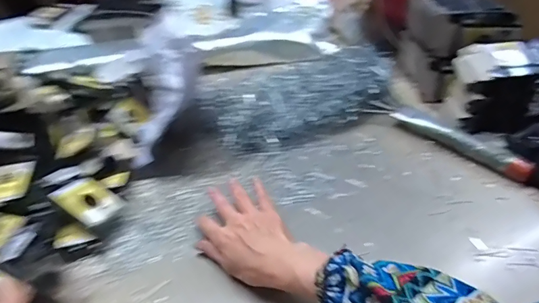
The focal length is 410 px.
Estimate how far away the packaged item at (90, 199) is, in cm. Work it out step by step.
Edges: (47, 195), (124, 204)
Real span ≈ 9.5 cm
Apparent span = √((124 - 47)² + (204 - 195)²) = 78 px
Distance = focal length · real span / apparent span = 410 · 9.5 / 78 = 49.9 cm
